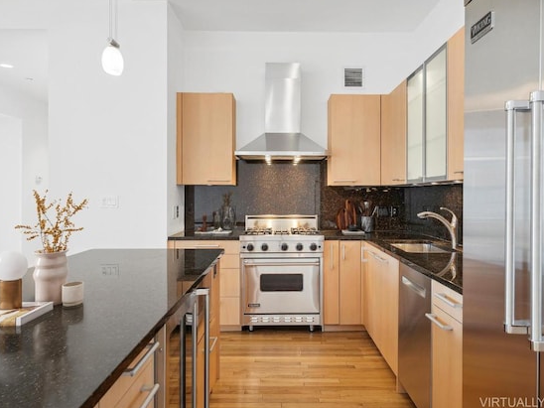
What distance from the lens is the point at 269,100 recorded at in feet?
12.8

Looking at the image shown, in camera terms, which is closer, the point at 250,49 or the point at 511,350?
the point at 511,350

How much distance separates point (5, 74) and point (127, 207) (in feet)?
10.8

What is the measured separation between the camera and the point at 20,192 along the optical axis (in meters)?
6.23

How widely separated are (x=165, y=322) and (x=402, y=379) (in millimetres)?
1813

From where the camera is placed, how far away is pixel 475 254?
4.38 feet

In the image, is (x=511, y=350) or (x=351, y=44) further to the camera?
(x=351, y=44)

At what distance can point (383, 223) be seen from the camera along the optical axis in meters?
4.22

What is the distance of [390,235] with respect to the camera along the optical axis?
365 centimetres

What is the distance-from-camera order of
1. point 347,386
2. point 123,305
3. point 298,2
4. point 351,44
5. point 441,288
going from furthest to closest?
point 351,44
point 298,2
point 347,386
point 441,288
point 123,305

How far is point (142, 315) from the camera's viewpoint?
1.25 metres

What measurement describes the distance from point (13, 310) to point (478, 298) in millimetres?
1551

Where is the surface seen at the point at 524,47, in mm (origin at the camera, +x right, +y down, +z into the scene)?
(730, -453, 1070)

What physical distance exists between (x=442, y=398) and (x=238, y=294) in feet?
7.12

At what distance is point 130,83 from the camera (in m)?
3.54

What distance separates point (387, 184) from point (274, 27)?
2.01m

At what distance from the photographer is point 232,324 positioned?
3.66 meters

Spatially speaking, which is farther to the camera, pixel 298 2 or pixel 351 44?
pixel 351 44

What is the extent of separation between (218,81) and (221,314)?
2435 mm

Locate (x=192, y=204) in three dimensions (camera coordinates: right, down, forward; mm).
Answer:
(-864, 10, 4207)

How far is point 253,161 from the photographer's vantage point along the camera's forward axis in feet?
13.8

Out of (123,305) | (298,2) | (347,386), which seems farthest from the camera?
(298,2)

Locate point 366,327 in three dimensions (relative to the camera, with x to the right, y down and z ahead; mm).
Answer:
(874, 1131, 3491)
